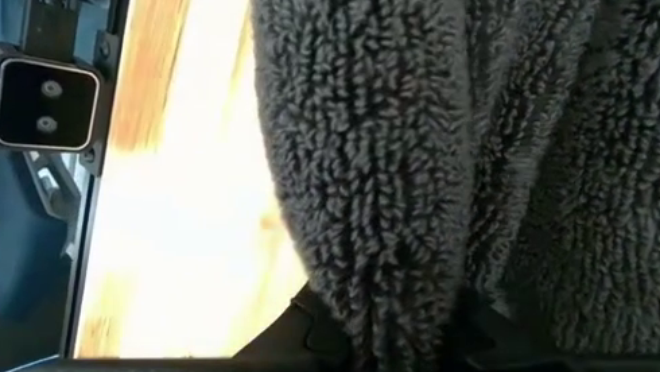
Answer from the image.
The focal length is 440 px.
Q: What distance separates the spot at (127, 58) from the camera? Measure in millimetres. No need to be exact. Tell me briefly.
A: Around 244 mm.
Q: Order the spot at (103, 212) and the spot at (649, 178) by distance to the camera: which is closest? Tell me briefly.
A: Should be the spot at (649, 178).
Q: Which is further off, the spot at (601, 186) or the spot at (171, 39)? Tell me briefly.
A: the spot at (171, 39)
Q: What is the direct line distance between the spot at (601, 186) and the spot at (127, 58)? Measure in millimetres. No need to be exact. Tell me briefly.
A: Best guess: 238 mm.
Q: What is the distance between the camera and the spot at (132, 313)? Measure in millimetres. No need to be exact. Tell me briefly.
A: About 251 mm from the camera.
